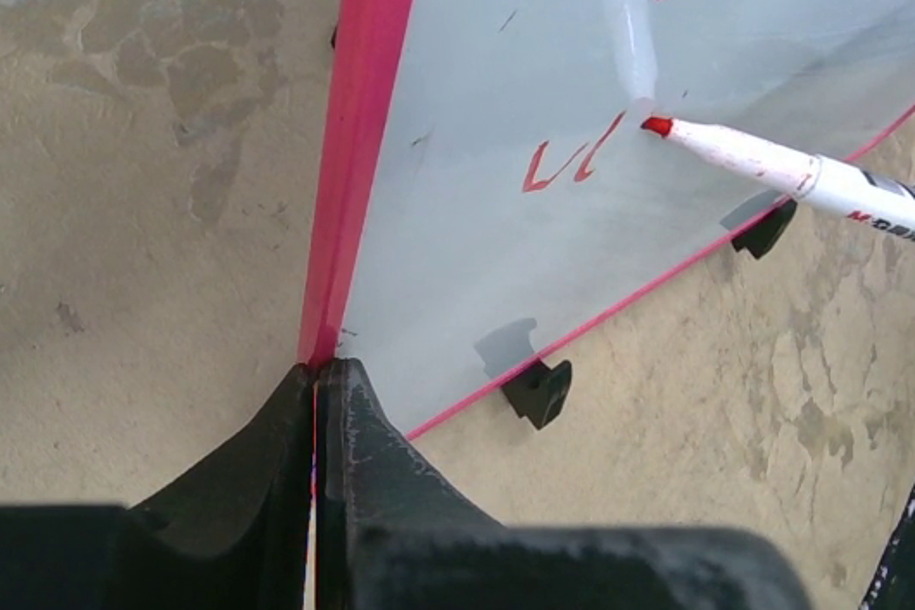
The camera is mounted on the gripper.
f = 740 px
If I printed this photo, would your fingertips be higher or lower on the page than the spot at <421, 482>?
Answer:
higher
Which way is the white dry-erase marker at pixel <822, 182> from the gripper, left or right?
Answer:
right
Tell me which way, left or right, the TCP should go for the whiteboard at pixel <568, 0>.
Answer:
right
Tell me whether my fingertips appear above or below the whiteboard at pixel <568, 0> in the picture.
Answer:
below
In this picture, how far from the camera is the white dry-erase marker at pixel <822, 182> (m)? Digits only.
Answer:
0.144
